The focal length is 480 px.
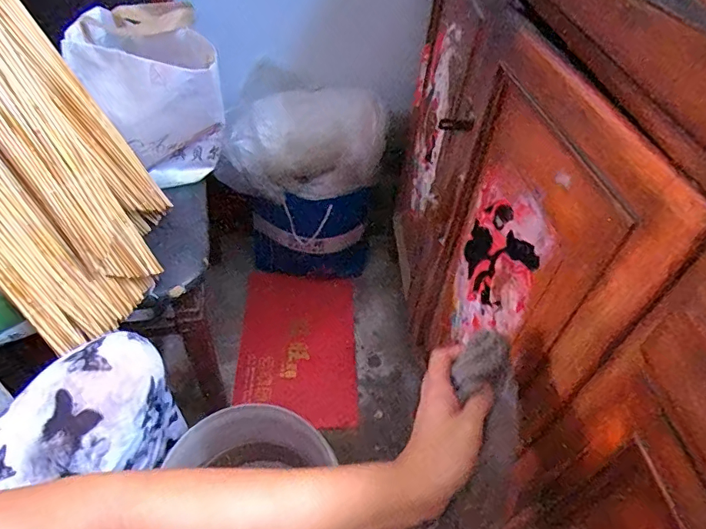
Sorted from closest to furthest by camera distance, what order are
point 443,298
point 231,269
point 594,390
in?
1. point 594,390
2. point 443,298
3. point 231,269

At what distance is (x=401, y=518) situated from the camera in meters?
0.376

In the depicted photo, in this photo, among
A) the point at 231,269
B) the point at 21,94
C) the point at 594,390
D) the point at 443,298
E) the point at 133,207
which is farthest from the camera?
the point at 231,269

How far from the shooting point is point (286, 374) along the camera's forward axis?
1029 mm

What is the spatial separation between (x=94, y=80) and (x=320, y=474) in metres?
0.585

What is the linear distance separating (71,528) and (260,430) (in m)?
0.445

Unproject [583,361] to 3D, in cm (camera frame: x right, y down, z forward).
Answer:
(20.5, 8.6, 43.0)

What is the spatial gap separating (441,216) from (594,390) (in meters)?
0.356

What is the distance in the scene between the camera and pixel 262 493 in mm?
364

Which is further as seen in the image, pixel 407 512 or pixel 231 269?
pixel 231 269

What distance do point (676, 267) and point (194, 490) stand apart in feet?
1.214

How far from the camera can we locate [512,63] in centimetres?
49.9

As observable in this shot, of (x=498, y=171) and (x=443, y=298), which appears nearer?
(x=498, y=171)

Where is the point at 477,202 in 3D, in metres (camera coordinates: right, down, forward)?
(0.158, -0.078, 0.606)

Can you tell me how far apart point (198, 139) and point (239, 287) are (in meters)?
0.364

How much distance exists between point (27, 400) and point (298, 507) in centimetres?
27.8

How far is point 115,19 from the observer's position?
736 millimetres

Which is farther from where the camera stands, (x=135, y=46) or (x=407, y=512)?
(x=135, y=46)

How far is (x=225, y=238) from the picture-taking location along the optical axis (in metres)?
0.940

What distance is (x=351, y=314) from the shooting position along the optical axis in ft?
3.680

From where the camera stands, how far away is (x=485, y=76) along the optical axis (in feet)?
1.844

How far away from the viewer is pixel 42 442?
42.9 cm

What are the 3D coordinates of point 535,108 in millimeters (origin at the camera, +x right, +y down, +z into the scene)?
(178, -153, 467)
